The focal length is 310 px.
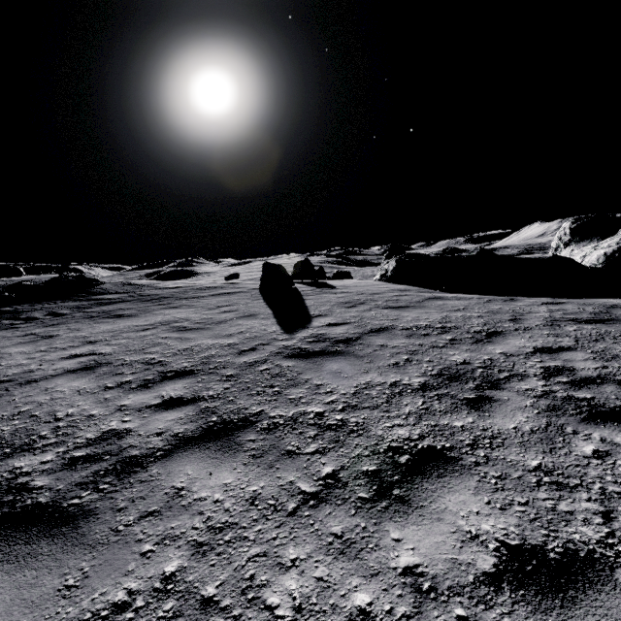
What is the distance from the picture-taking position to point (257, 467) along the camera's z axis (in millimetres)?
2904

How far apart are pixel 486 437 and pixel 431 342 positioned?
2.88 metres

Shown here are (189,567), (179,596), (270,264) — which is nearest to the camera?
(179,596)

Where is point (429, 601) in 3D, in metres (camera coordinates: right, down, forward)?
(0.66, 1.61, 1.72)

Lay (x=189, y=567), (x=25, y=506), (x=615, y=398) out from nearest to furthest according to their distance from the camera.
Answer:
(x=189, y=567) < (x=25, y=506) < (x=615, y=398)

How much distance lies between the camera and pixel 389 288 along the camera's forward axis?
13.3m

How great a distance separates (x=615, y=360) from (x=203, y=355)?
6687 millimetres

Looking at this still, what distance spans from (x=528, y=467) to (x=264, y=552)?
87.7 inches

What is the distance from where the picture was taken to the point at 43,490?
285 cm

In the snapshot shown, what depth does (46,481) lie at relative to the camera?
9.73 feet

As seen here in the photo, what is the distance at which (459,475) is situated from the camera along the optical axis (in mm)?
2584

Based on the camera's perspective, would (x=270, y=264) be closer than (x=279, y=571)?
No

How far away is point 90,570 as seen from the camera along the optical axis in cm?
207

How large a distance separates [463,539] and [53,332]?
11.4 meters

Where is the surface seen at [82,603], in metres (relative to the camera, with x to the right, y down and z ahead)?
(-1.37, 1.76, 1.87)

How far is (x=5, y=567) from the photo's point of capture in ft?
7.05

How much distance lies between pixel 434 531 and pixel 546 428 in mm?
1818

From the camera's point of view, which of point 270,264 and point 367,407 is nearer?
point 367,407

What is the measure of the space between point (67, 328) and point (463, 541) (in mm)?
11580

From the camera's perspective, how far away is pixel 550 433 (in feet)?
9.88

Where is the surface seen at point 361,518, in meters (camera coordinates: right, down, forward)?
(0.37, 1.52, 2.27)

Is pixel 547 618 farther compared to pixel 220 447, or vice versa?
pixel 220 447

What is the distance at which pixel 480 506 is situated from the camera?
2.29 metres
